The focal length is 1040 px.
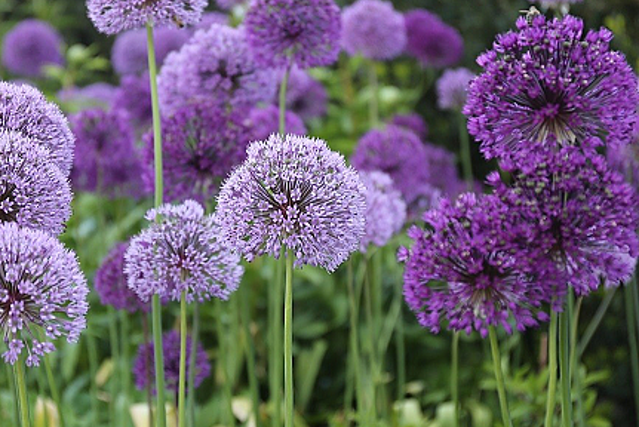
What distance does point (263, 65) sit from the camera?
2865 mm

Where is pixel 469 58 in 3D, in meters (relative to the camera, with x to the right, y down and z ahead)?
(0.81, -0.85, 5.73)

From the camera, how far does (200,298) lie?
2.23 metres

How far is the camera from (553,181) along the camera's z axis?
182cm

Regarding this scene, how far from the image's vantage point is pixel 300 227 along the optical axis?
1836 millimetres

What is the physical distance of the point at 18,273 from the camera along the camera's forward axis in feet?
5.37

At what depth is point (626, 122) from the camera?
6.14 feet

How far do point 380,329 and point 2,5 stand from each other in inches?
150

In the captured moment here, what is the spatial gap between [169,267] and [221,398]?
2583mm

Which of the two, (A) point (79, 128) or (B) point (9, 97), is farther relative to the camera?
(A) point (79, 128)

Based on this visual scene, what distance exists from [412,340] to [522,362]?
54 cm

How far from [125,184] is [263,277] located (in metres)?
1.73

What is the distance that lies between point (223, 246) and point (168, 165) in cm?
61

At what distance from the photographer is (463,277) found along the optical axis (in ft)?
6.14

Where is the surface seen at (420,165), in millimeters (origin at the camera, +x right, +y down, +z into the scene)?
(347, -166, 3618)

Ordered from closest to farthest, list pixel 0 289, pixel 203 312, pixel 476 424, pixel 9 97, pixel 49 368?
1. pixel 0 289
2. pixel 9 97
3. pixel 49 368
4. pixel 476 424
5. pixel 203 312

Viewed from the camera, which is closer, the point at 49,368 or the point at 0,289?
the point at 0,289

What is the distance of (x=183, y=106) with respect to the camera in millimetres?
2876

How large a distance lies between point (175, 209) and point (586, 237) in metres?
0.83

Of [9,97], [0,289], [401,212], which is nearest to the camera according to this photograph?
[0,289]

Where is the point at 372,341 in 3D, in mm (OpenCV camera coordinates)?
(164, 396, 3222)

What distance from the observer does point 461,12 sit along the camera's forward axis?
5667 millimetres

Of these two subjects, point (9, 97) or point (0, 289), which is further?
point (9, 97)
